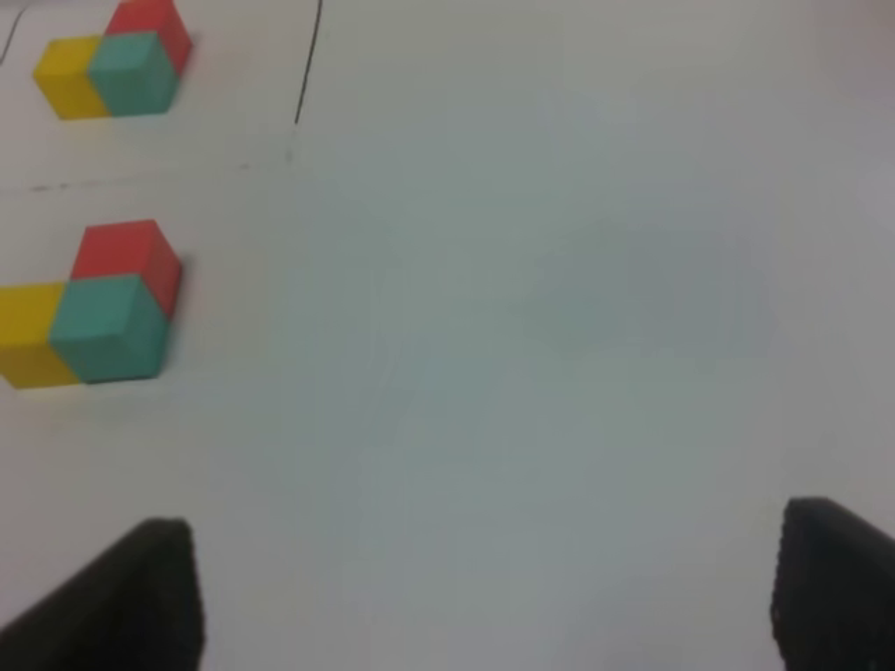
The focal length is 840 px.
Prompt: closest to cam between the yellow cube located at (60, 73) and the small teal-green cube located at (109, 325)?
A. the small teal-green cube
B. the yellow cube
Response: A

Prompt: Depth to the red cube located at (132, 248), please.
A. 21.0 centimetres
B. 46.1 centimetres
Response: B

Prompt: Judging by the image, how wide do you think the small teal-green cube located at (109, 325) is?
A. 2.1 centimetres
B. 3.5 centimetres
C. 1.2 centimetres
D. 5.9 centimetres
Response: D

Prompt: Compute the norm of the vector from the red cube located at (132, 248) to the yellow cube located at (60, 73).
A. 28.7 centimetres
B. 19.7 centimetres
C. 41.8 centimetres
Response: B

